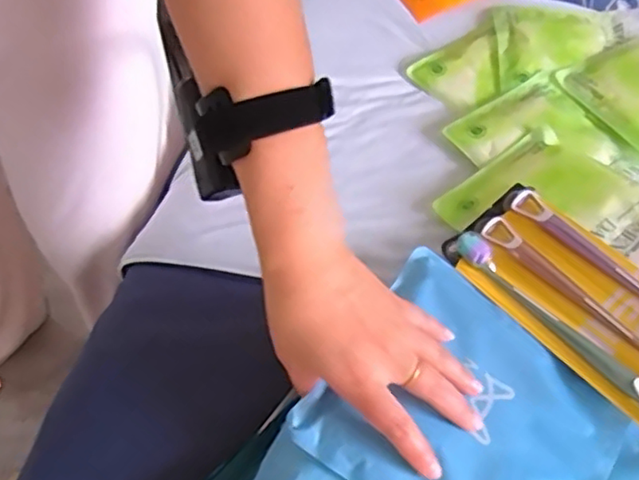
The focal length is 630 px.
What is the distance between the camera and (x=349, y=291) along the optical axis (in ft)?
1.163

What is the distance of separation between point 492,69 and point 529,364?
12.47 inches

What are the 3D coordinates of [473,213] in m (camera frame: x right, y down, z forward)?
(0.127, -0.021, 0.512)

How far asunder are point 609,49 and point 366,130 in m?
0.255

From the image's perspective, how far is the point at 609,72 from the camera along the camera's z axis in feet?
1.949

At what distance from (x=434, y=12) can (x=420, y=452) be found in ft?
1.556

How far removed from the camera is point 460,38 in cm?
63.8

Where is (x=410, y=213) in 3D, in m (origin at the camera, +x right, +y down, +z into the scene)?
(0.077, -0.021, 0.524)

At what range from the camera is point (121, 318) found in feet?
1.662

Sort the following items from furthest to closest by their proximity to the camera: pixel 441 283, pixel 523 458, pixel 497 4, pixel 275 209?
pixel 497 4 > pixel 441 283 > pixel 523 458 > pixel 275 209

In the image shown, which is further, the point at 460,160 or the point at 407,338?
the point at 460,160

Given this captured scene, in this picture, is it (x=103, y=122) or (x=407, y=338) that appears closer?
(x=407, y=338)

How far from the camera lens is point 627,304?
1.425 feet

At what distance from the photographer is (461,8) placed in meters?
0.660

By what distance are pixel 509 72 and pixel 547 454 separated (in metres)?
0.368

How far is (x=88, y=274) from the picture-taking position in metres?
0.582

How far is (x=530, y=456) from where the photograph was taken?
37.8 cm

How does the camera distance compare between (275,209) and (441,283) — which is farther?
(441,283)

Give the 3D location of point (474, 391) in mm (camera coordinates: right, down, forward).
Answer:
(101, 98, 397)

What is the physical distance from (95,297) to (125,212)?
0.107 metres

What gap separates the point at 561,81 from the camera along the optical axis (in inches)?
23.31

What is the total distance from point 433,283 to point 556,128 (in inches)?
8.32

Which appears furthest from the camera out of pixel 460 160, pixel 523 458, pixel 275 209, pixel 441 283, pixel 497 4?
pixel 497 4
